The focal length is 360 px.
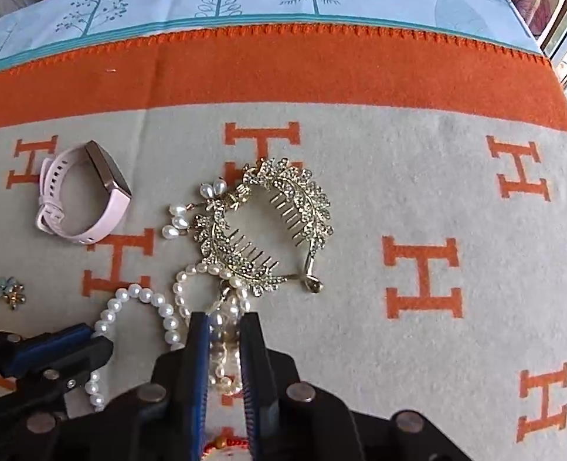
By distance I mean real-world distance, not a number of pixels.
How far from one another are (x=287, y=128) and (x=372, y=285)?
0.104 metres

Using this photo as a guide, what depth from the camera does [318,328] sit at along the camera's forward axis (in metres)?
0.178

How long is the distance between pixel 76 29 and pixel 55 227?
21.3 centimetres

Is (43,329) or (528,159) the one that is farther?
(528,159)

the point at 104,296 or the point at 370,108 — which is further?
the point at 370,108

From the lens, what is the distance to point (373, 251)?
0.622ft

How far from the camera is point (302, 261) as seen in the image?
0.189m

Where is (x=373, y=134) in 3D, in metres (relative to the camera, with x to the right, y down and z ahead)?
(0.056, -0.058, 0.210)

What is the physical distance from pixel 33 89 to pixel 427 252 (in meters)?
0.325

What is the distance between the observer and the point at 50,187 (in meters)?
0.195

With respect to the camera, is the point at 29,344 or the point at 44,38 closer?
the point at 29,344

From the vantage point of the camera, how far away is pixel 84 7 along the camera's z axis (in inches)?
10.73

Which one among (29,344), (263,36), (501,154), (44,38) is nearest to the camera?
(29,344)

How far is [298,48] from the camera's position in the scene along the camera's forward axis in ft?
0.765

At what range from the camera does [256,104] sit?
21.9cm

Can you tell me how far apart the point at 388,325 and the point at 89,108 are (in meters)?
0.246

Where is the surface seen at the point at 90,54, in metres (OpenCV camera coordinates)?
(-0.156, -0.150, 0.243)

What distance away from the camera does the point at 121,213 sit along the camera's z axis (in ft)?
0.634

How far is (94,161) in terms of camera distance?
185mm

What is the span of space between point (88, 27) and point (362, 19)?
0.797 feet

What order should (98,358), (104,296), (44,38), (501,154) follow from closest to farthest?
1. (98,358)
2. (104,296)
3. (501,154)
4. (44,38)

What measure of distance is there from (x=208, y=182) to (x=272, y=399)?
150mm

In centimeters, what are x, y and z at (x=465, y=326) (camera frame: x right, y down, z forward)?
(10.2, 5.2, 17.6)
